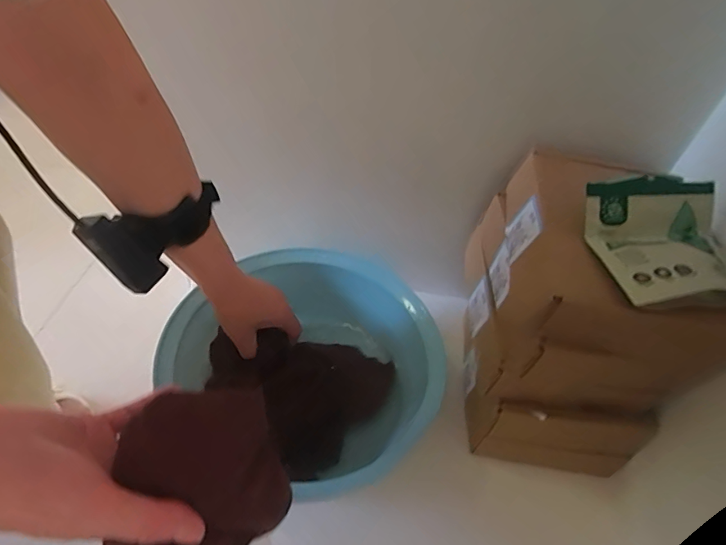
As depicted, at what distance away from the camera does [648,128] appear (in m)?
0.505

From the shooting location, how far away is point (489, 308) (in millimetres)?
456

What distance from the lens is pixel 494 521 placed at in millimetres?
495

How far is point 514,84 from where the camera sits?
46.7cm

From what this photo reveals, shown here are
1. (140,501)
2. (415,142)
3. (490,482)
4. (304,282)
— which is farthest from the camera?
(415,142)

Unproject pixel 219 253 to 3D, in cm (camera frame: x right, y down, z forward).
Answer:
(-13.2, -1.8, 39.6)

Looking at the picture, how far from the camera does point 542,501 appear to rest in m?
0.487

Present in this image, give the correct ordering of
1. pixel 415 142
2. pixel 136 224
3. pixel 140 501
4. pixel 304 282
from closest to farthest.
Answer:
1. pixel 140 501
2. pixel 136 224
3. pixel 304 282
4. pixel 415 142

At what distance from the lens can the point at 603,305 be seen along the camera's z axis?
32.8cm

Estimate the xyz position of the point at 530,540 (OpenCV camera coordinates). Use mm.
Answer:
(182, 291, 481)

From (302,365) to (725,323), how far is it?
39.6 cm

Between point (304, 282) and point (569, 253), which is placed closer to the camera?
point (569, 253)

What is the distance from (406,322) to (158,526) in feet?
1.113

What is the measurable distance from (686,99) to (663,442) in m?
0.343

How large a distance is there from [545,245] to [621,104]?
10.55 inches

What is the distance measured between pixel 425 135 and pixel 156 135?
455mm

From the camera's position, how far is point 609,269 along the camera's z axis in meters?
0.351

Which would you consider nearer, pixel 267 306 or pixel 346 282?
pixel 267 306

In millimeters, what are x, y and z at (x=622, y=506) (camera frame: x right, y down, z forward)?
(268, 241, 459)

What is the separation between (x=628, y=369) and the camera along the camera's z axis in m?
0.368

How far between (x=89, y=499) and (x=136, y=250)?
20.2 cm

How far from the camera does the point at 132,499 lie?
0.213 meters
